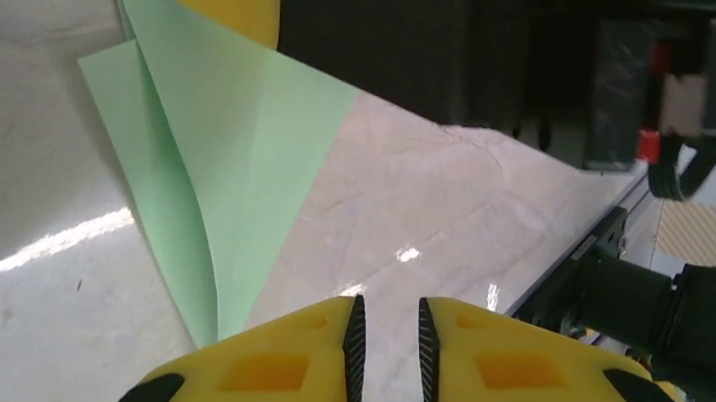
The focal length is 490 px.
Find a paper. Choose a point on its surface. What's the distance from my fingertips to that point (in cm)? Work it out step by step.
Where the fingertips would meet: at (391, 321), depth ≈ 9.3 cm
Paper: at (116, 72), depth ≈ 10.7 cm
Forward = object depth − fingertip depth = 10.7 − 9.3 = 1.4 cm
Right of the fingertips ≈ -6.1 cm
Down from the fingertips ≈ -5.0 cm
Total distance = √(forward² + right² + down²) = √(1.4² + (-6.1)² + (-5.0)²) = 8.0 cm
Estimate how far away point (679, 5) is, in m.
0.065
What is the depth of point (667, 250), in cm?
65.8
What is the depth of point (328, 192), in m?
0.167
